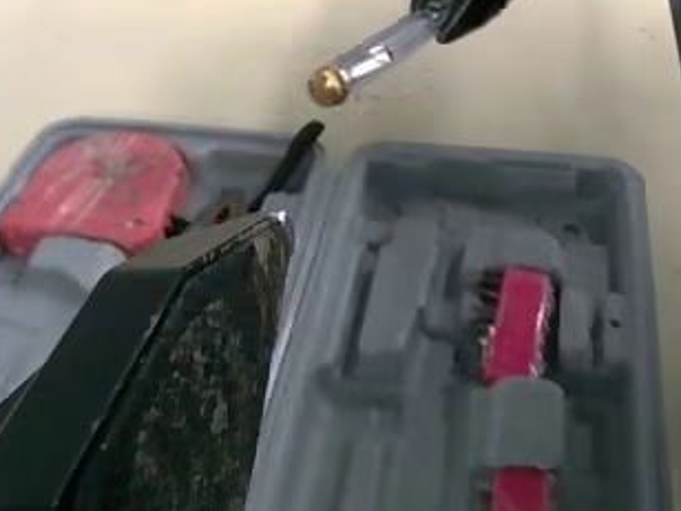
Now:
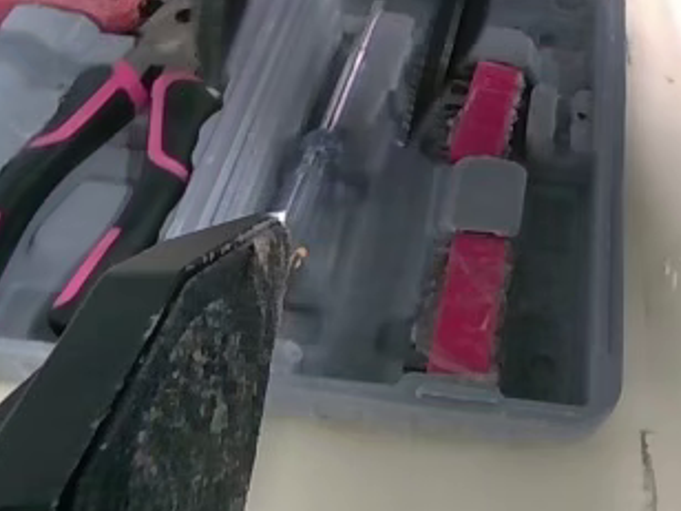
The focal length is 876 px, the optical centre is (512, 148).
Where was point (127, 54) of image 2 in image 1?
hidden
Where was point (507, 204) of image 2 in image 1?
[546, 431]
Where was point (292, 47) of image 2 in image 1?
[319, 264]
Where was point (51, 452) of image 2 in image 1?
on the gripper
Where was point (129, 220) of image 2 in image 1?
hidden
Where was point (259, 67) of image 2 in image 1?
[287, 290]
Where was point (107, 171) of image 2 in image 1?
hidden
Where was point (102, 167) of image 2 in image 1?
hidden
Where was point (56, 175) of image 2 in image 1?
hidden
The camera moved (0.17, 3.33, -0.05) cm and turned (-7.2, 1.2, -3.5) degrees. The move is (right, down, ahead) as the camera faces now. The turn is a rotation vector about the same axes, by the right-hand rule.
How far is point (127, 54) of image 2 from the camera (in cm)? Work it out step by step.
Same point in image 1: hidden, so can't triangulate
Estimated depth ≈ 28.8 cm
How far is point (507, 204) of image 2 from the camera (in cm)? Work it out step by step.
Same point in image 1: (546, 431)
Lens distortion: small
Corrected for the turn = (546, 431) rotated by (7.2, -1.2, 3.5) degrees = (513, 314)
Parallax in y = 314 - 204 = 110 px
Pixels from centre = 314 - 148 = 166 px
Depth = (focal length * move down - pixels from centre * move ahead) / parallax = (876 * 3.33 - 166 * (-0.05)) / 110 = (2917.08 - (-8.3)) / 110 = 2925.38 / 110 = 26.6 cm
